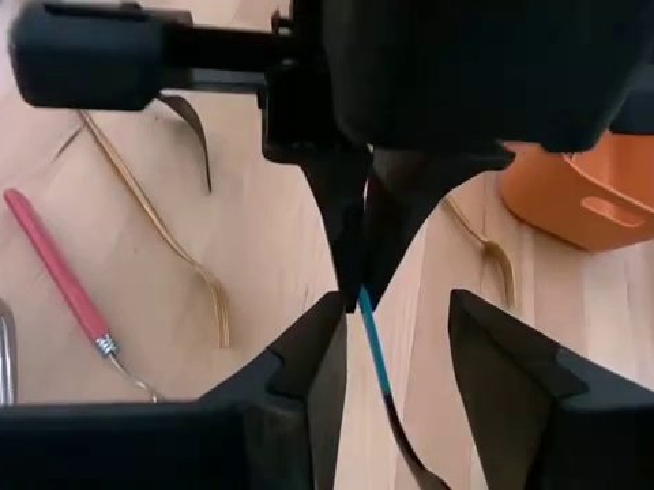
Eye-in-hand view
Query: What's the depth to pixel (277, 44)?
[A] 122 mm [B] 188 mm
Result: A
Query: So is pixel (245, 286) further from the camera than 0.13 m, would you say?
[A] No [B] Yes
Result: B
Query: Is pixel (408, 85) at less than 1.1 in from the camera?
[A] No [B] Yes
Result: A
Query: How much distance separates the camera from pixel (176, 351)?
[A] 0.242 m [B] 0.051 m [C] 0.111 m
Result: A
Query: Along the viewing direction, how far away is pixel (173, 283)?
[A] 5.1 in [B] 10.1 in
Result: B
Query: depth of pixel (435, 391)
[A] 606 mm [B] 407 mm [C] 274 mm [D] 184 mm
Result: C
